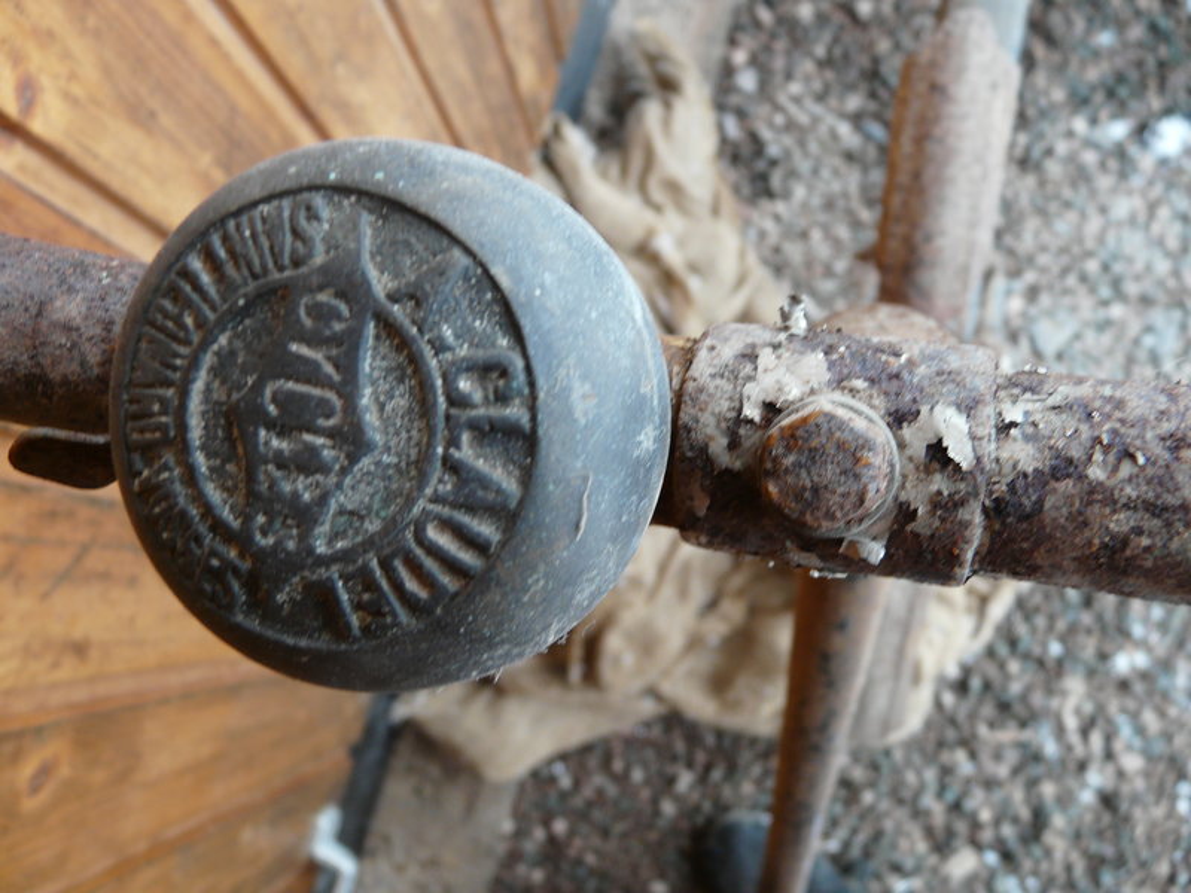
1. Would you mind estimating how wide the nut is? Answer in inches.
about 0.6 inches
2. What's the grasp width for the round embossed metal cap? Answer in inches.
about 2.3 inches
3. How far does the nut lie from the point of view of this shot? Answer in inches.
about 6.6 inches
